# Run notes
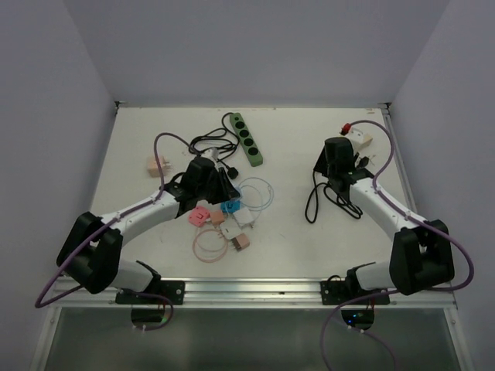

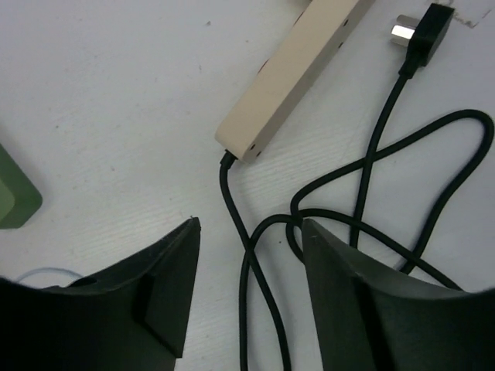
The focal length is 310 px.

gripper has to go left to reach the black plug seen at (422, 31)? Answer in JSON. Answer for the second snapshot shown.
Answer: {"answer": false}
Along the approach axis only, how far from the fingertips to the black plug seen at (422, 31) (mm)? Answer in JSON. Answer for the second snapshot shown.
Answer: {"answer_mm": 148}
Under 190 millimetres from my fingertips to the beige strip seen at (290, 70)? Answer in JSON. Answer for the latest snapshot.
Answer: {"answer": true}
